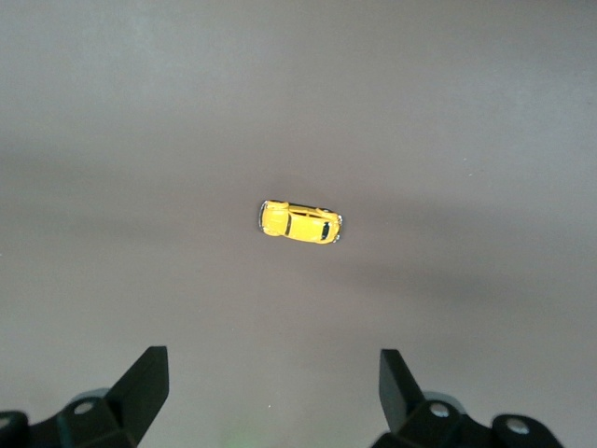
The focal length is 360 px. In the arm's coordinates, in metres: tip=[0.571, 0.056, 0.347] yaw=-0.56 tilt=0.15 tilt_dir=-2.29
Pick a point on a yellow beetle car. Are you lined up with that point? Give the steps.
Yellow beetle car: pixel (301, 223)
Going straight down, the gripper lands at: (295, 204)
Offset right in the picture: about 0.008 m
Offset up in the picture: about -0.021 m
Picture right, in the arm's axes = (cos(yaw), sin(yaw)) = (cos(-0.56), sin(-0.56)) = (0.847, -0.531)
Picture up, in the arm's axes = (-sin(yaw), cos(yaw)) = (0.531, 0.847)
Move = offset right * picture right + offset up * picture up = 0.008 * (0.847, -0.531) + (-0.021) * (0.531, 0.847) = (-0.004, -0.022) m
Target = tip + move = (0.571, 0.056) + (-0.004, -0.022) = (0.567, 0.034) m
Distance to move = sqrt((-0.004)^2 + (-0.022)^2) = 0.022 m
Lined up (within 0.02 m)? 0.022 >= 0.02, so no
